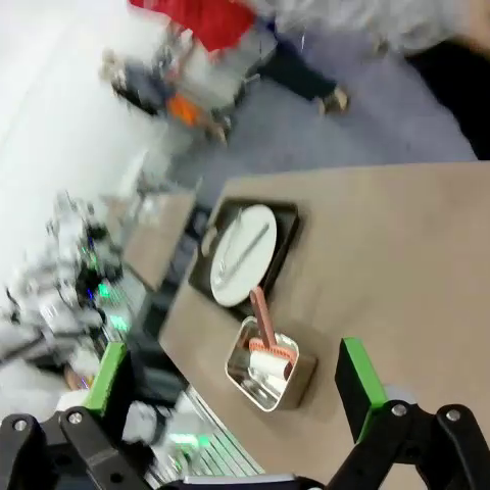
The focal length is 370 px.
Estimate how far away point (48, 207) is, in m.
4.714
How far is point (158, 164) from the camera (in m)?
5.226
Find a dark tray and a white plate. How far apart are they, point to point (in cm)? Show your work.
Dark tray: pixel (287, 216), depth ≈ 82.5 cm
White plate: pixel (233, 291), depth ≈ 85.8 cm
Difference in the image plane ≈ 21.0 cm
Depth difference = 85.8 − 82.5 = 3.3 cm
Total distance = √(difference in the image plane² + depth difference²) = √(21.0² + 3.3²) = 21.3 cm
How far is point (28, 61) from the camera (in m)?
4.069
